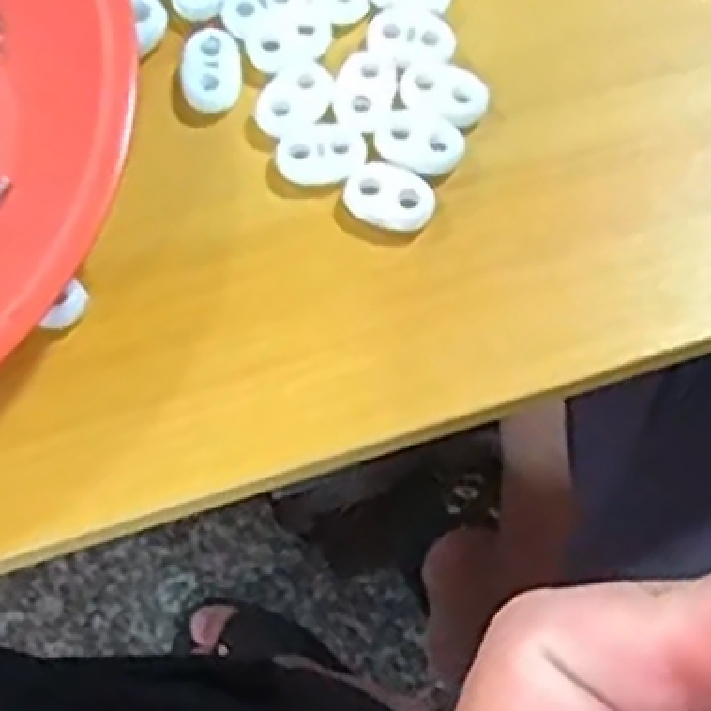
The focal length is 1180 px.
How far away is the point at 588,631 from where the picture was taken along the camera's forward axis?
13.6cm

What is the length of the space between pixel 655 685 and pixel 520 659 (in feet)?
0.053

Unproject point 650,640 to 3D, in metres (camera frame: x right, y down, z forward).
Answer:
(0.034, 0.033, 0.134)

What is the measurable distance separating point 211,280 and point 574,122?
102 mm

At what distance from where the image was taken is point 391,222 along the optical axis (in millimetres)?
292

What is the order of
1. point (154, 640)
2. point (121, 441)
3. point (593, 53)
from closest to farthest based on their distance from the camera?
point (121, 441), point (593, 53), point (154, 640)

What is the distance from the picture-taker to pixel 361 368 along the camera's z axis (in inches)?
10.96

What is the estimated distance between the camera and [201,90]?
0.307 metres

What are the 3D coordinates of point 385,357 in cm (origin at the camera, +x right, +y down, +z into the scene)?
(0.7, 0.1, 27.9)

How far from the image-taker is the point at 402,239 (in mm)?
294

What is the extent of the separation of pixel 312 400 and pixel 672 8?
5.78 inches

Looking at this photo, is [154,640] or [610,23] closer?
[610,23]

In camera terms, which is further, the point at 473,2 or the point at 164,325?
the point at 473,2

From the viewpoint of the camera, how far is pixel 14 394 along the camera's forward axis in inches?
11.18

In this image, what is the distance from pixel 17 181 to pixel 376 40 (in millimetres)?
98

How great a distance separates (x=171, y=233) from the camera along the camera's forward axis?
0.296 metres

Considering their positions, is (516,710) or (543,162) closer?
(516,710)

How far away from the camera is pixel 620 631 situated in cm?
13.5

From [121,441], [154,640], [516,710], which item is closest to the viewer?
[516,710]

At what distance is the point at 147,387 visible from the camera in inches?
11.11

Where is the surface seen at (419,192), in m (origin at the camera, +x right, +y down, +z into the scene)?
(0.016, -0.040, 0.293)

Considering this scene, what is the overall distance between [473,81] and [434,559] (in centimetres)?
47.8

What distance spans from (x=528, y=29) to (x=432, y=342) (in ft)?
0.309
